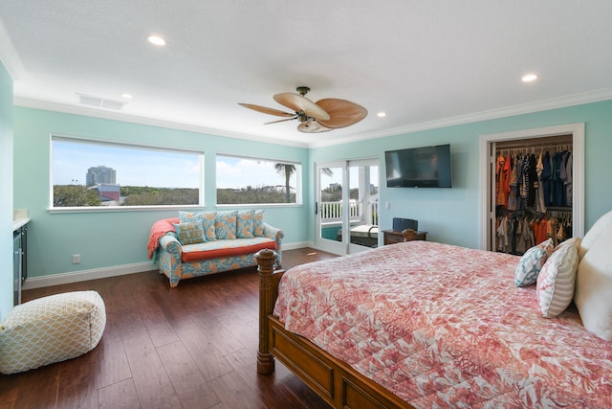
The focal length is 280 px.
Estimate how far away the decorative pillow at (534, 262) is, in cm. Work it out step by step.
Edge pixels: (549, 238), (522, 287)
True size ≈ 31.1 cm
Apparent size = √((549 - 522)² + (287 - 238)²) = 56 px
Depth = focal length · true size / apparent size = 280 · 31.1 / 56 = 155.5 cm
